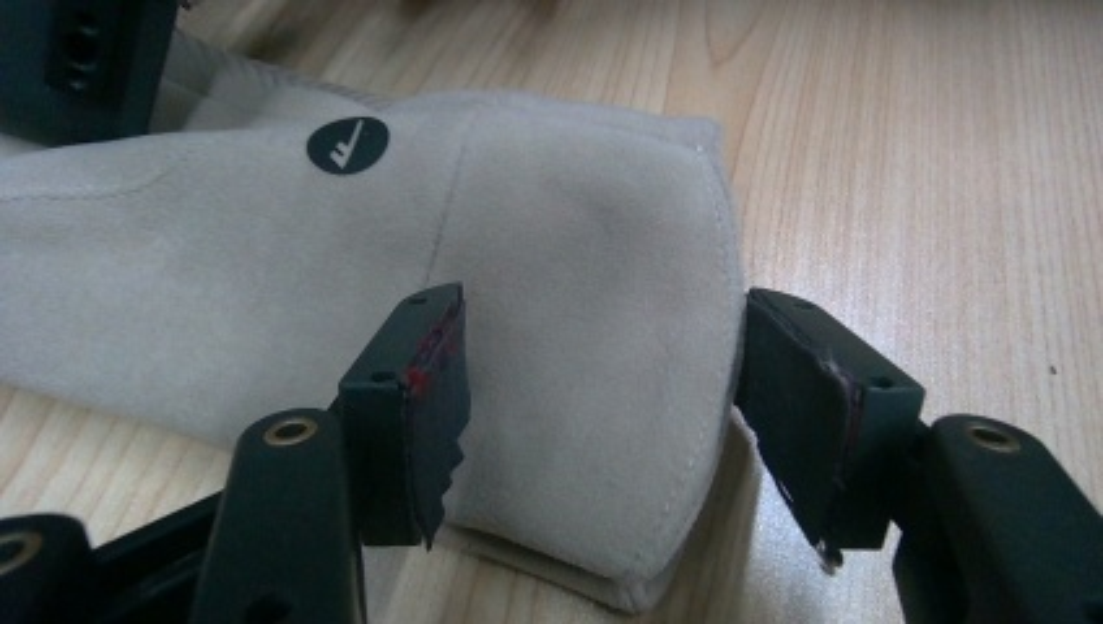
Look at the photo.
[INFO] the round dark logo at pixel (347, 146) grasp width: 1.7 cm
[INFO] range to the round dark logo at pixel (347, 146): 12.0 cm
